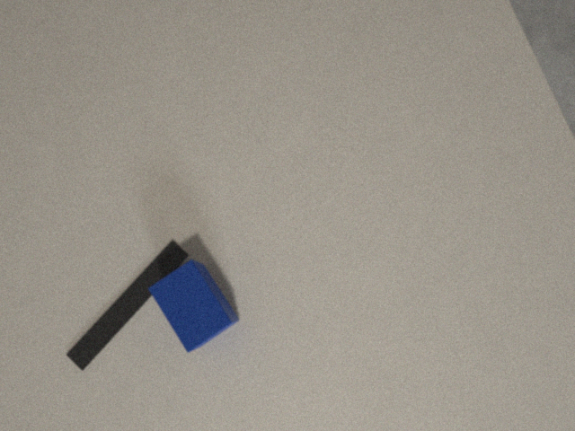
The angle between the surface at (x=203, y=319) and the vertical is 90 degrees.
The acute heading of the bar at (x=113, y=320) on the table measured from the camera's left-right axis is 49 degrees.
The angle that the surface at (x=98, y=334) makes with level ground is 0 degrees.
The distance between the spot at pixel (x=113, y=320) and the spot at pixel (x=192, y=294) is 11 centimeters.
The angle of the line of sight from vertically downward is 11 degrees.
